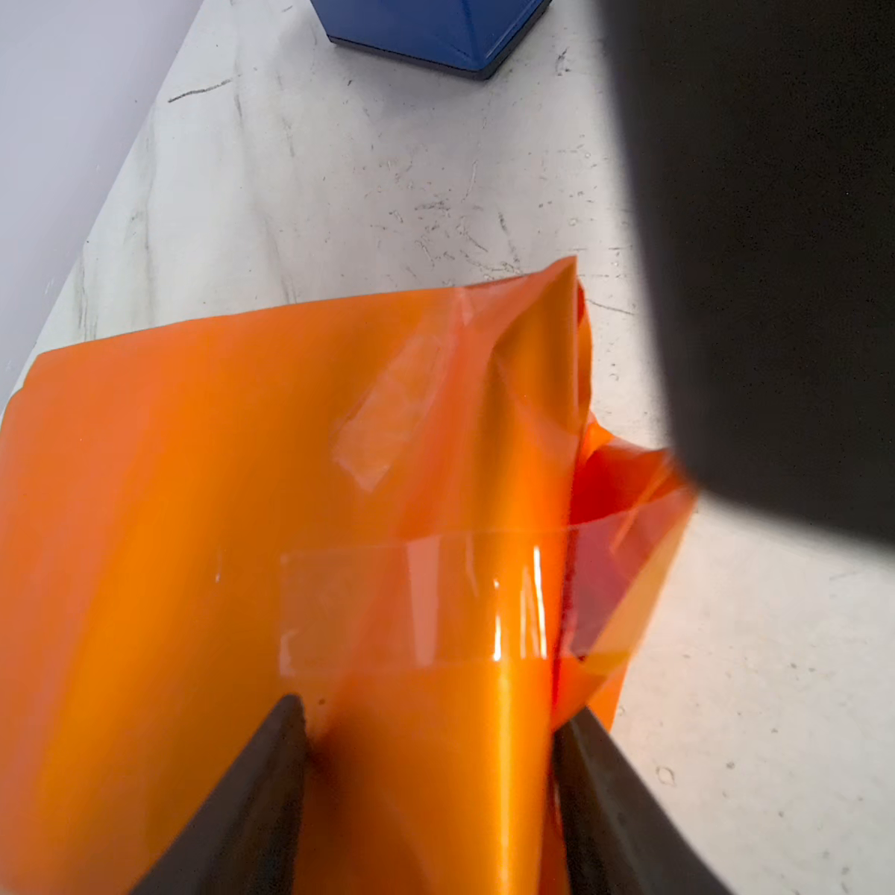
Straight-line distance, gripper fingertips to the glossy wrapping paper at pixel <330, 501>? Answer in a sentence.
The glossy wrapping paper at pixel <330, 501> lies roughly 4.8 centimeters from the fingertips.
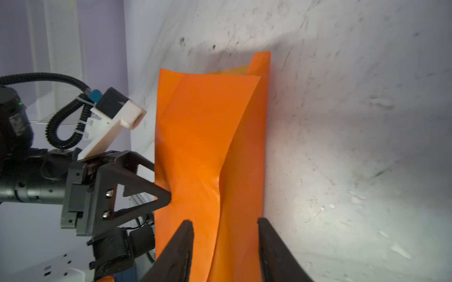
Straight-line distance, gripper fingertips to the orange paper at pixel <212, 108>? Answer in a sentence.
The orange paper at pixel <212, 108> lies roughly 9.7 centimeters from the fingertips.
